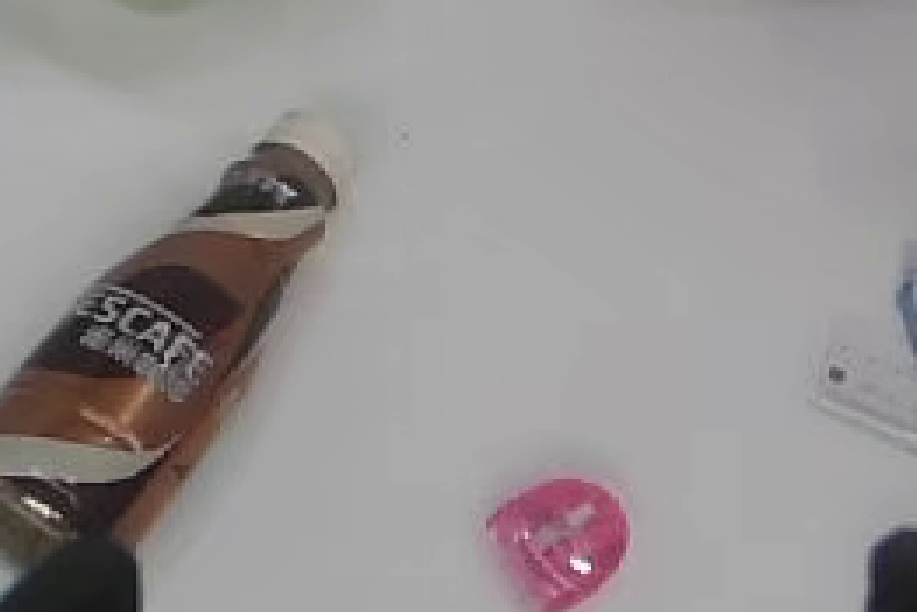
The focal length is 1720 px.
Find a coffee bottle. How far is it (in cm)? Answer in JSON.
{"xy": [113, 410], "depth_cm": 47.7}
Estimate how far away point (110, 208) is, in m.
0.570
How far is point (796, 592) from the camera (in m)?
0.557
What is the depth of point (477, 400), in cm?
56.5
